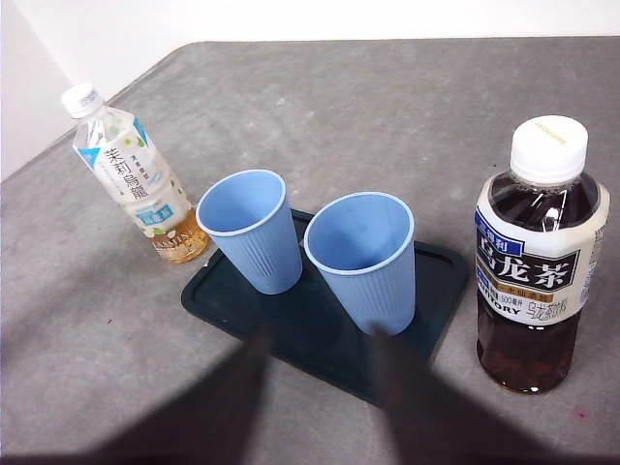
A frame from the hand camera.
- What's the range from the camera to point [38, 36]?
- About 116.4cm
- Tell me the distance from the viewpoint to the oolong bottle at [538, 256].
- About 21.7cm
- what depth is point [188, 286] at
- About 47.3cm
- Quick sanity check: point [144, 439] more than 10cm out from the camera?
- No
